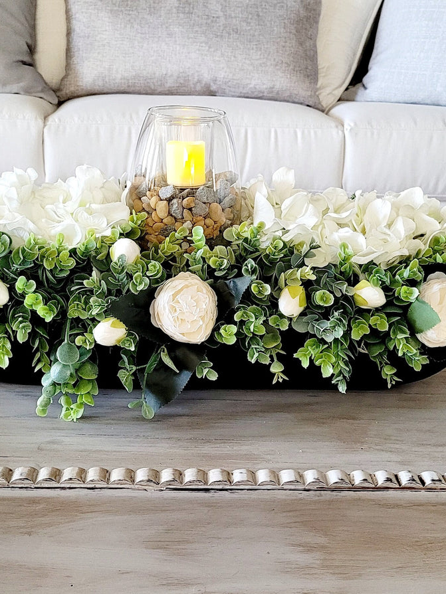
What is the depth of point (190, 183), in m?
0.793
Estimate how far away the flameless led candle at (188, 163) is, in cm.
78.7
